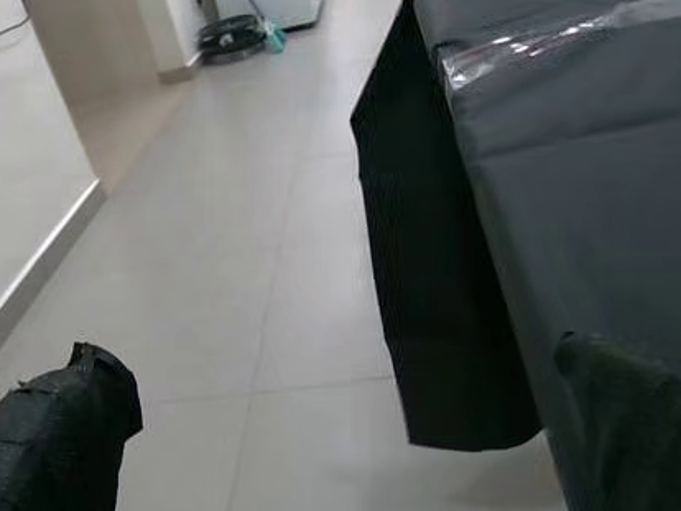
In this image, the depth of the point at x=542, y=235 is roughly 212 mm.
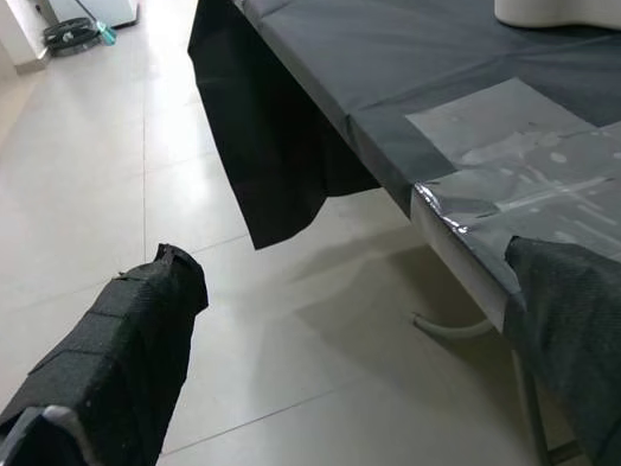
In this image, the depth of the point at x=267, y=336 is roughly 1022 mm.
